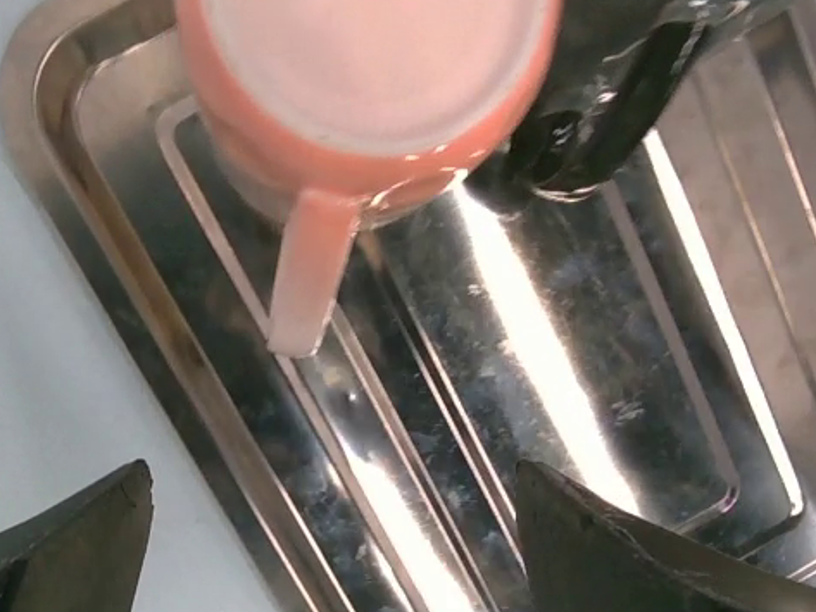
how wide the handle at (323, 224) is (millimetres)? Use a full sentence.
A grasp on the handle at (323, 224) requires a jaw opening of about 16 millimetres.
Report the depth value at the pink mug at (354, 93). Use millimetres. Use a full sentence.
Measured from the camera, the pink mug at (354, 93) is 138 millimetres away.
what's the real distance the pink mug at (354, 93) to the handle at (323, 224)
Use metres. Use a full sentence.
The distance from the pink mug at (354, 93) to the handle at (323, 224) is 0.030 metres.
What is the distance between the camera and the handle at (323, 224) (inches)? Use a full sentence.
Relative to the camera, the handle at (323, 224) sits at a depth of 6.2 inches.
